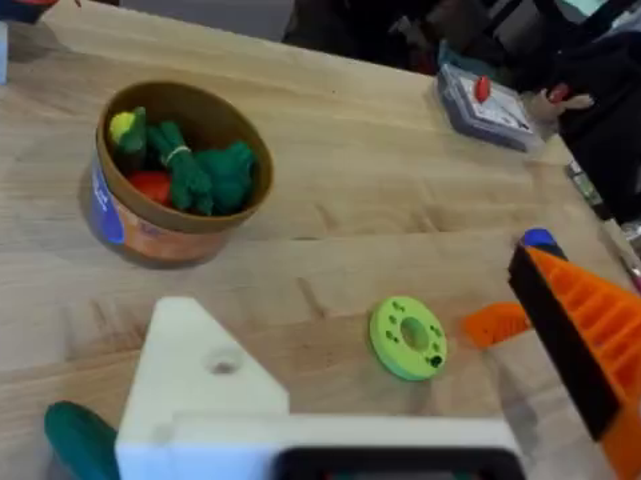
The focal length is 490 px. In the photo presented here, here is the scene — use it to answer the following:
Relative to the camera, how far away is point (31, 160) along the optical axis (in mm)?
394

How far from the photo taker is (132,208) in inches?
13.28

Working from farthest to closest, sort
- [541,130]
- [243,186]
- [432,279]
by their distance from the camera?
[541,130]
[432,279]
[243,186]

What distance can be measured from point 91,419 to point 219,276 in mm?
167

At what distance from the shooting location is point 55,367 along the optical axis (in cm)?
32.8

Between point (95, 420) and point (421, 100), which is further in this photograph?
point (421, 100)

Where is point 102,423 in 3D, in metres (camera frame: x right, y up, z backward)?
(-0.142, -0.120, -0.307)

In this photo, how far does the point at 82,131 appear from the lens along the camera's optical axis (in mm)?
435

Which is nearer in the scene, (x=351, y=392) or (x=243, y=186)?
(x=243, y=186)

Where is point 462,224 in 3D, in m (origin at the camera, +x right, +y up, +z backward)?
(0.195, 0.021, -0.687)

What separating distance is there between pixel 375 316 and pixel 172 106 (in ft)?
0.916

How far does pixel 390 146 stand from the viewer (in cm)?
69.3

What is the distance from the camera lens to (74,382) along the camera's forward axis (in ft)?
1.081

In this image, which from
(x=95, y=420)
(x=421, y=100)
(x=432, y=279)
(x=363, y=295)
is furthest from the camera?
(x=421, y=100)

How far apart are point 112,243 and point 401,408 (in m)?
0.307

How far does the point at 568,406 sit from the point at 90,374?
548mm

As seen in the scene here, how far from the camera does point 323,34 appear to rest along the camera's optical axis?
2.292 m

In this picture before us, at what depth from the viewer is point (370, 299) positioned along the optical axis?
523 millimetres

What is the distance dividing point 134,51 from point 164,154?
0.696ft

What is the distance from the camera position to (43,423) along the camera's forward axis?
1.009 feet

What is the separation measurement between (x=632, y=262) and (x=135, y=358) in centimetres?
86.6

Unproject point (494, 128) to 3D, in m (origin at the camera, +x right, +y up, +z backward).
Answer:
(0.286, 0.183, -0.827)
